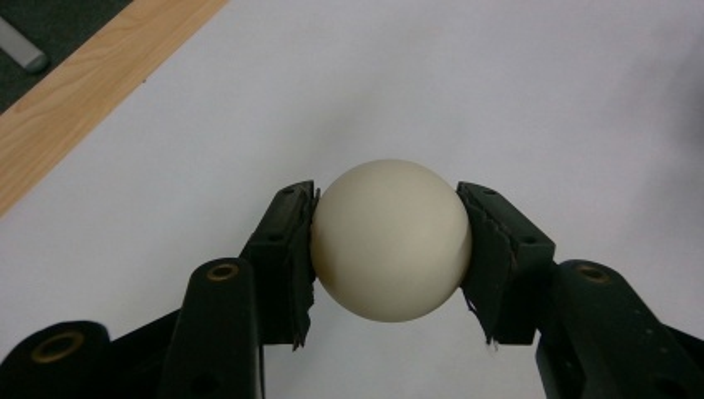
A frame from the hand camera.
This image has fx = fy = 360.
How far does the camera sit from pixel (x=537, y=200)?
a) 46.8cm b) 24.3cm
b
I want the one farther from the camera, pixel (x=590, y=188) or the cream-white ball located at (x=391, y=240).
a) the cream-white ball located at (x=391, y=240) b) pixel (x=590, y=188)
b
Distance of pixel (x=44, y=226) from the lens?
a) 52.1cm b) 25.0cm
b
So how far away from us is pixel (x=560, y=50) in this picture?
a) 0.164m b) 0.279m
b
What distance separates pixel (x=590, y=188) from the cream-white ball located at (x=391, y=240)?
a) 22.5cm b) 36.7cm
a
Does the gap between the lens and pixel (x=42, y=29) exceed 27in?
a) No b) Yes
b
